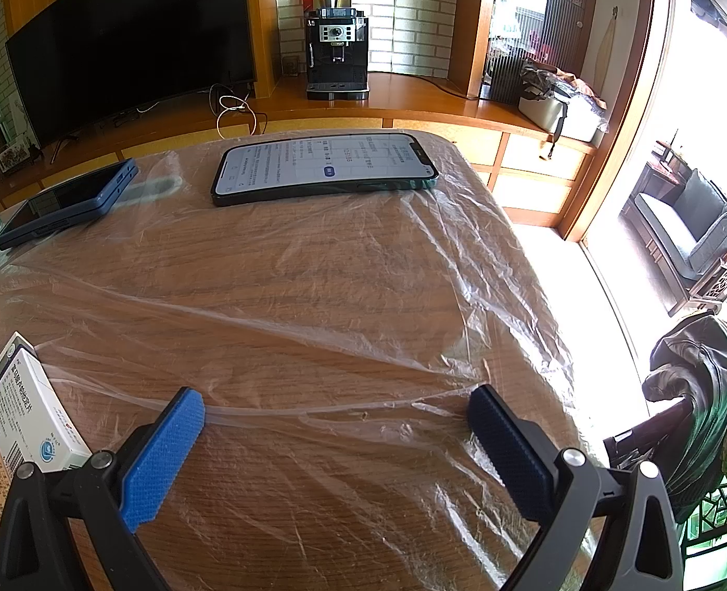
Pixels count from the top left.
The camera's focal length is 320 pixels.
1. Seen from the camera, which is farther off, the point at (x=115, y=251) or the point at (x=544, y=122)?
point at (x=544, y=122)
2. am i right that the point at (x=477, y=498) is further from camera than the point at (x=561, y=155)
Yes or no?
No
3. what is distance of the point at (x=588, y=251) to the camera
Report lengths in cm. A rough figure will do.
133
4. For this image, determine the depth of the point at (x=80, y=434). Report lengths in cm. A rough figure will do.
9
